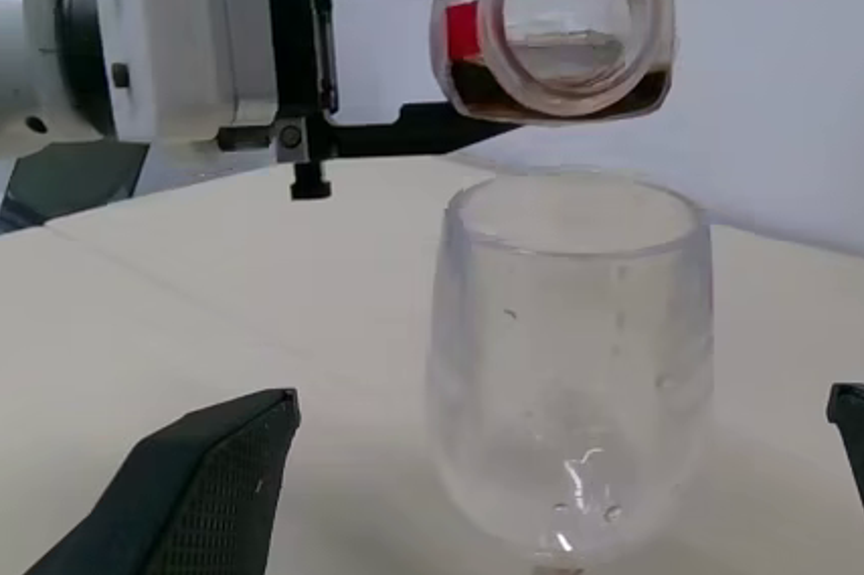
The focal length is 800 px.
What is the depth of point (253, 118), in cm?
18.4
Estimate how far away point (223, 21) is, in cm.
16.5
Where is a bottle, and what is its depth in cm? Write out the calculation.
Position in the image: (557, 13)
Opposite edges: (434, 22), (672, 22)
Apparent size = 672 - 434 = 238 px
Actual size: about 5.4 cm
Distance from the camera = focal length * actual size / apparent size = 800 * 5.4 / 238 = 18.2 cm
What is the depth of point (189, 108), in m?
0.16
